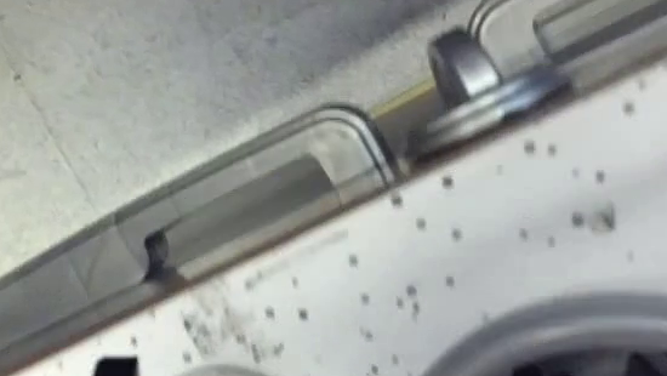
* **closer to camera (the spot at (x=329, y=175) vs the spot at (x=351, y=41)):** The spot at (x=329, y=175)
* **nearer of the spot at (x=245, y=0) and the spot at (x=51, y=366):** The spot at (x=51, y=366)
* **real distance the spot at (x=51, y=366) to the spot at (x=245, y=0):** 57.5 cm
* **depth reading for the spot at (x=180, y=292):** 28.9 cm
